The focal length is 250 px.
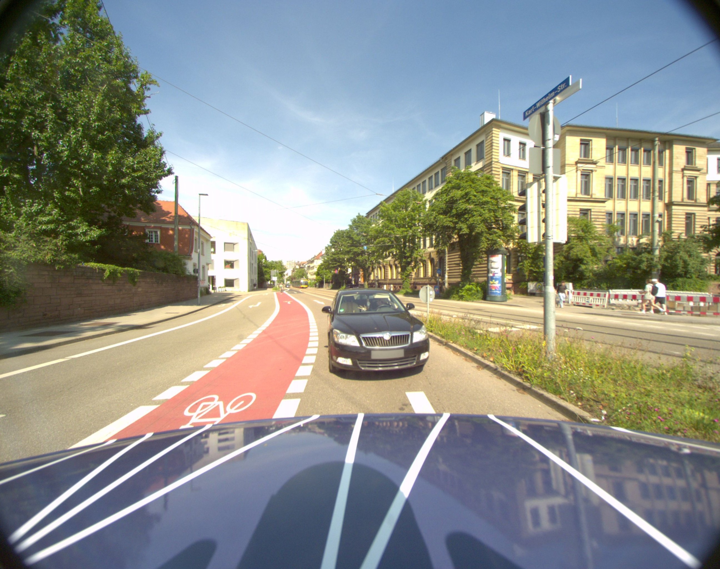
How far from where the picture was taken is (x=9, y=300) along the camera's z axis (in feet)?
26.2

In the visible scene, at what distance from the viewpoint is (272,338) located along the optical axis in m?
8.05

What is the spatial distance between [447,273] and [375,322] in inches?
1268

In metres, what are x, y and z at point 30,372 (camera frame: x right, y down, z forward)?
(-7.07, 1.82, 5.40)

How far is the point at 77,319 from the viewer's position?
35.3 ft

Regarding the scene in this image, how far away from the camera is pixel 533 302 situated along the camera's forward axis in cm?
2055

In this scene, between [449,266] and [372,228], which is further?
[372,228]

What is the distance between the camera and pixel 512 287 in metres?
28.9

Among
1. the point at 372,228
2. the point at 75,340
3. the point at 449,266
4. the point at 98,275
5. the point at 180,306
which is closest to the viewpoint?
the point at 75,340

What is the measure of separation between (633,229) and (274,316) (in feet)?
144

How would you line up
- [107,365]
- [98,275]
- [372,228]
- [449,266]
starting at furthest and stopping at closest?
1. [372,228]
2. [449,266]
3. [98,275]
4. [107,365]

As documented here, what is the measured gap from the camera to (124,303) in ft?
45.0

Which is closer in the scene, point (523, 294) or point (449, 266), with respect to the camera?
point (523, 294)

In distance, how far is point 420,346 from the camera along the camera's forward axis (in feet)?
13.5

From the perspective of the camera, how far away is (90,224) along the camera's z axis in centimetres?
1527

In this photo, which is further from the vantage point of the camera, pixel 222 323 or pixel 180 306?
pixel 180 306

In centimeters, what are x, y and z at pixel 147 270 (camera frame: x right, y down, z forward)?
(-1498, -117, 1767)

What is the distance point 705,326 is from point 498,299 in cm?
1138

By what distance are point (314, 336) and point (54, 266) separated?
10.5m

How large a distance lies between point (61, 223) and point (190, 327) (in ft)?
30.1

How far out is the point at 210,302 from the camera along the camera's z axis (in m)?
22.4

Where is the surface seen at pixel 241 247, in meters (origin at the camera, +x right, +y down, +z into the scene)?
(-23.32, -7.83, 49.34)

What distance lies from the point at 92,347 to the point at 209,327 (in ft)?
11.2
